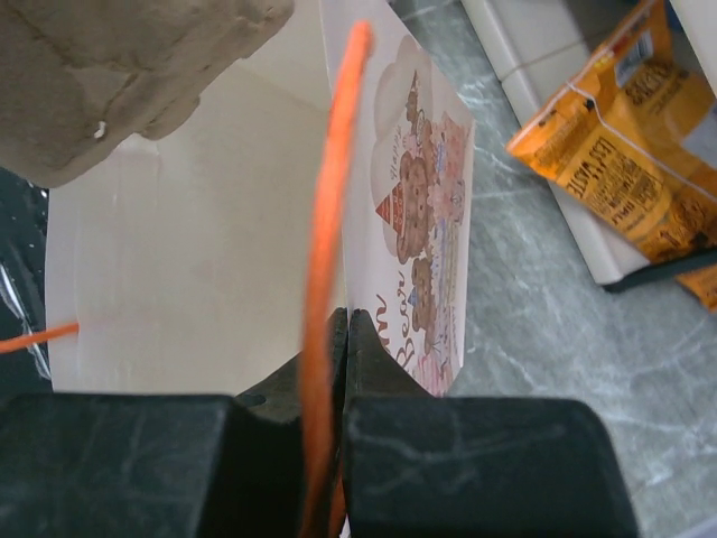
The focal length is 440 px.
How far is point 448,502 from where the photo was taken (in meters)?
0.029

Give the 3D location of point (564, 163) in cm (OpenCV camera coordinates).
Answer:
(17.9, -9.4, 39.8)

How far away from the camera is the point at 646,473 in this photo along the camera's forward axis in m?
0.448

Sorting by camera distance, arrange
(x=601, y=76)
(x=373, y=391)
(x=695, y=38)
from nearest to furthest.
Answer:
(x=373, y=391), (x=695, y=38), (x=601, y=76)

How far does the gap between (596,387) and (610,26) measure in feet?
1.201

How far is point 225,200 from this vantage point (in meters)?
0.401

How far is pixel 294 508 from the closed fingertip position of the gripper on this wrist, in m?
0.092

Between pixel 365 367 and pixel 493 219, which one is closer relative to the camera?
pixel 365 367

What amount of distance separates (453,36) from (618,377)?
0.392 m

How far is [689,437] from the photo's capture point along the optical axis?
45.2 cm

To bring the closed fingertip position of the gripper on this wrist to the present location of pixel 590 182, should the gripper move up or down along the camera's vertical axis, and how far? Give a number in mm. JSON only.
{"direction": "up", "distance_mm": 94}

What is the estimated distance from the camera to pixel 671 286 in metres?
0.457

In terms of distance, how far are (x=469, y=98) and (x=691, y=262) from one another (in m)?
0.260

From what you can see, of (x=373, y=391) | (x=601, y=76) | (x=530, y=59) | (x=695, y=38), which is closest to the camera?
(x=373, y=391)

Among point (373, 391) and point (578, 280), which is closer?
point (373, 391)

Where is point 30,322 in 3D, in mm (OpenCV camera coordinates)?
(-318, 53, 413)

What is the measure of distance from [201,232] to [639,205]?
15.70 inches

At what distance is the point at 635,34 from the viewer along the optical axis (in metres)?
0.369

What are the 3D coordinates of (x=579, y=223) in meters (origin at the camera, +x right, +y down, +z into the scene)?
(0.210, -0.042, 0.432)

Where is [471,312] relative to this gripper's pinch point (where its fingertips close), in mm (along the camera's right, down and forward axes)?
(110, 27, 294)

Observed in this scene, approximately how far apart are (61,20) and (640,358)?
52.3cm

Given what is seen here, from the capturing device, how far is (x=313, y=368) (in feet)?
0.309

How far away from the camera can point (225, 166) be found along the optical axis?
39.4 centimetres

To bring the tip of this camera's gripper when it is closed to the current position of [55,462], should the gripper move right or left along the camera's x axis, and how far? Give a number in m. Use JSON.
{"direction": "left", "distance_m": 0.017}

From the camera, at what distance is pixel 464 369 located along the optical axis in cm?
44.1

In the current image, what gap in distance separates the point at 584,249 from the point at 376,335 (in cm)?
38.9
